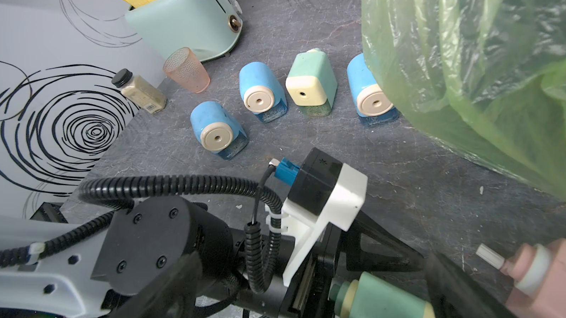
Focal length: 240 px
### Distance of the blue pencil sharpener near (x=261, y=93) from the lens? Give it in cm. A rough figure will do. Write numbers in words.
thirty-seven centimetres

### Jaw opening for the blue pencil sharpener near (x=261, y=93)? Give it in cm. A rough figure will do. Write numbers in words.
seven centimetres

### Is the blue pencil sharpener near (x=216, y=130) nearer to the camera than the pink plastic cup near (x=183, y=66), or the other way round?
the blue pencil sharpener

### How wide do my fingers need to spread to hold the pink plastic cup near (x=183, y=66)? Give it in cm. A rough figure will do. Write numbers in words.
seven centimetres

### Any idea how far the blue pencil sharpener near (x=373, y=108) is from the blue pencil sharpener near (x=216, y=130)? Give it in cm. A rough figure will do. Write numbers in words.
twenty-four centimetres

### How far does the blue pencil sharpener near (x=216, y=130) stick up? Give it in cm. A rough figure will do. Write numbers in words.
nine centimetres

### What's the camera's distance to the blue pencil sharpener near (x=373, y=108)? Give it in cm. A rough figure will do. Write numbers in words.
thirty centimetres

